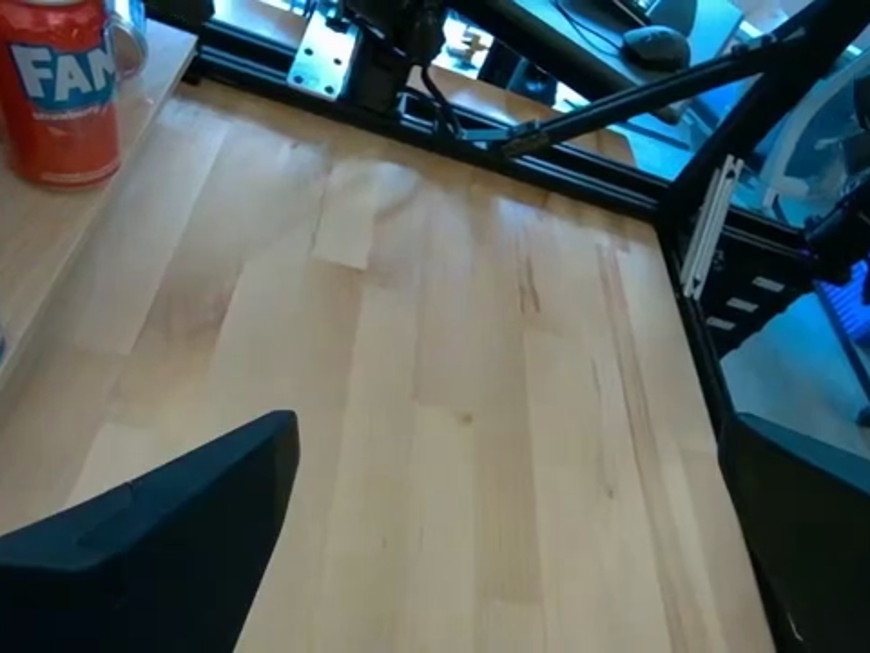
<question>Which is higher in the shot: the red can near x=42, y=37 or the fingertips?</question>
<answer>The red can near x=42, y=37.</answer>
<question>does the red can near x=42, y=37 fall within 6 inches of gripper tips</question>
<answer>No.</answer>
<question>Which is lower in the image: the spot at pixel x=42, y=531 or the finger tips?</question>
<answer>The spot at pixel x=42, y=531.</answer>
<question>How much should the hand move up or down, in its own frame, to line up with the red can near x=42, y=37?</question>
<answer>Up 3.7 inches.</answer>
